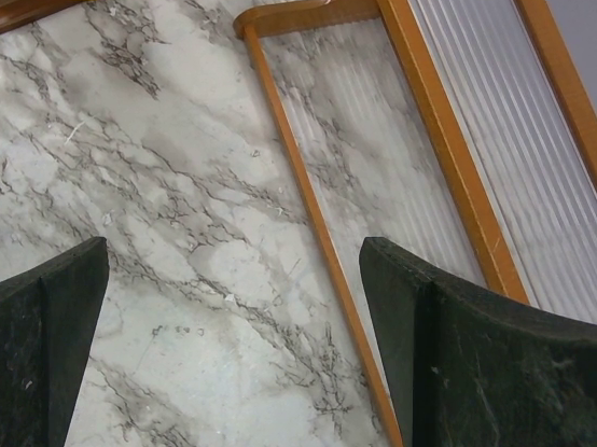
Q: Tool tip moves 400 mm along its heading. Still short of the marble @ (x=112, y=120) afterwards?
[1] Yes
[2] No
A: [2] No
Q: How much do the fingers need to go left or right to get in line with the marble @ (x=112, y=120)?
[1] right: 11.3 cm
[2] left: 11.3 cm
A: [2] left: 11.3 cm
